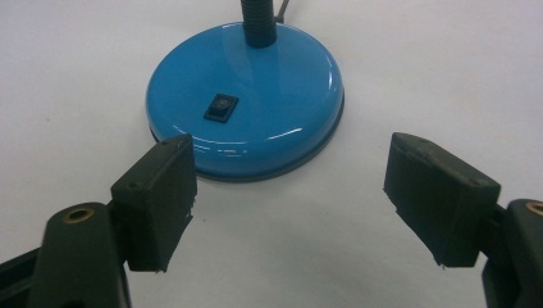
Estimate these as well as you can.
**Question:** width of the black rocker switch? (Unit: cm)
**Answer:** approximately 1.5 centimeters

